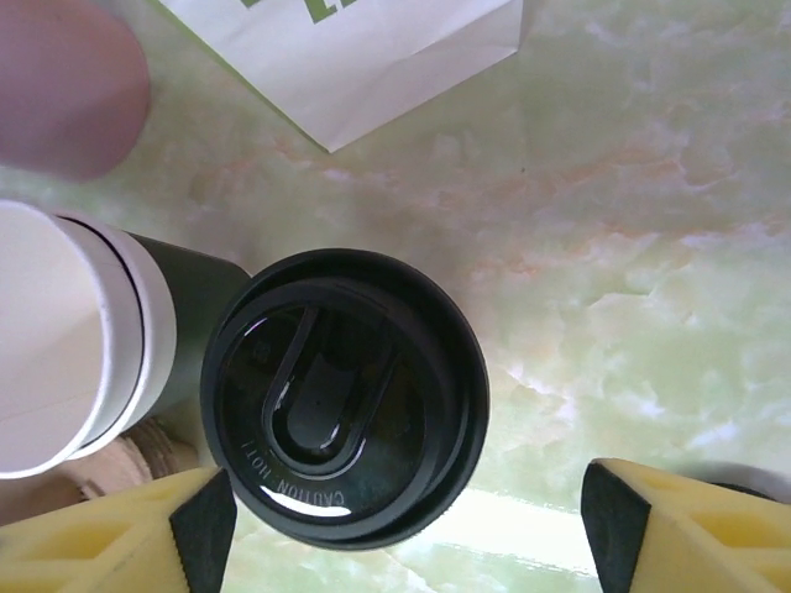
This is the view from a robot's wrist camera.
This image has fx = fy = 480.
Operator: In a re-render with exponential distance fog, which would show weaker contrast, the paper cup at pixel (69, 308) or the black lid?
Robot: the paper cup
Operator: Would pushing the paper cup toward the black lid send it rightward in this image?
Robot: yes
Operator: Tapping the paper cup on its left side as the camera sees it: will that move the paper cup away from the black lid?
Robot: no
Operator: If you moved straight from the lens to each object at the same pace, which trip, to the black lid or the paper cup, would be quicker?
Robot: the black lid
